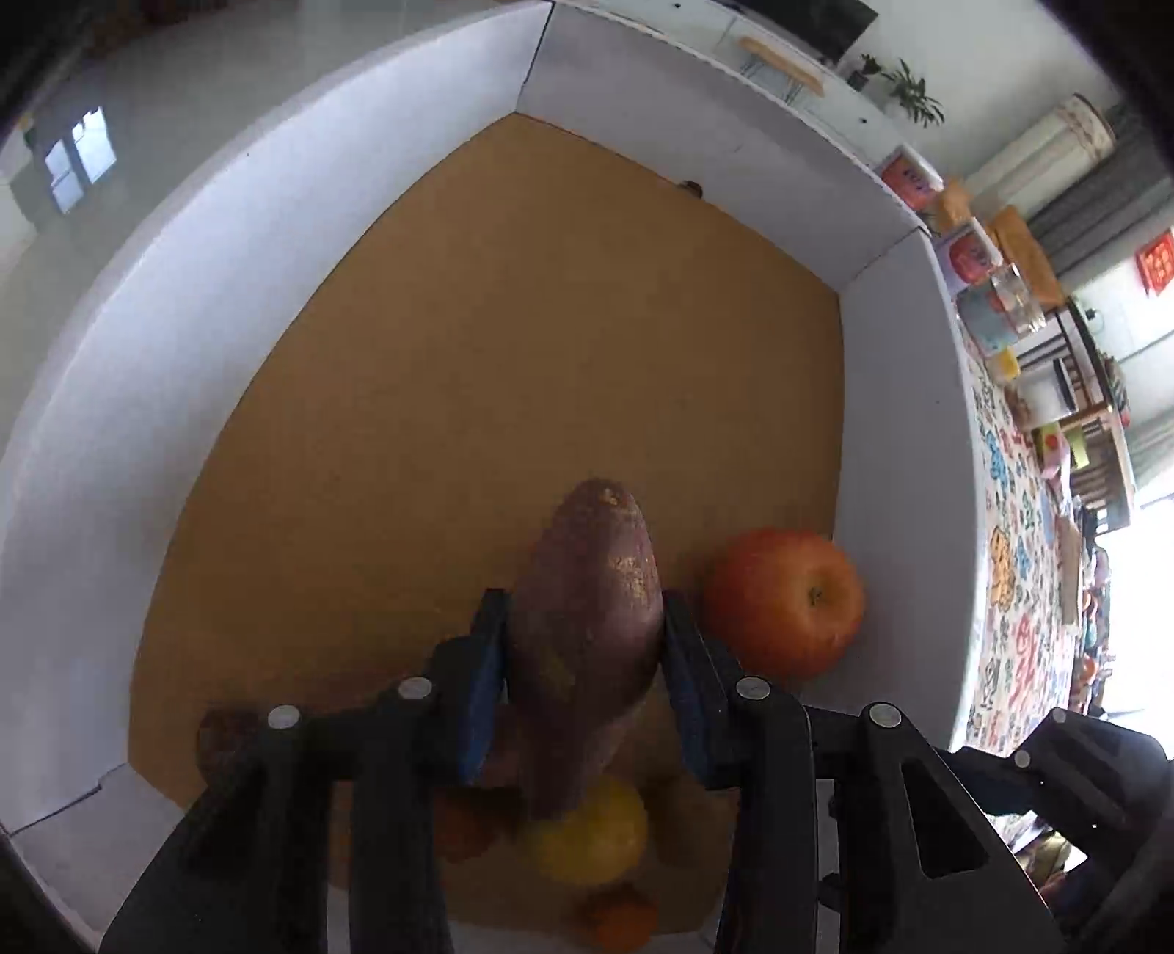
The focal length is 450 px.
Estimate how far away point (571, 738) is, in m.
0.095
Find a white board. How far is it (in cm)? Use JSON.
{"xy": [234, 246], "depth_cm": 9.5}
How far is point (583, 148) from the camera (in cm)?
24.3
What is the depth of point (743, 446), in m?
0.218
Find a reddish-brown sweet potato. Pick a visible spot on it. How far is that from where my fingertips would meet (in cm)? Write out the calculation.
Where the fingertips would meet: pixel (580, 604), depth: about 13.1 cm
Reddish-brown sweet potato: pixel (585, 607), depth: about 8.9 cm
Ahead = object depth - fingertip depth = 8.9 - 13.1 = -4.2 cm
Right of the fingertips: about 0.1 cm
Down from the fingertips: about -1.0 cm
Straight-line distance = sqrt(ahead^2 + right^2 + down^2) = sqrt((-4.2)^2 + 0.1^2 + (-1.0)^2) = 4.3 cm
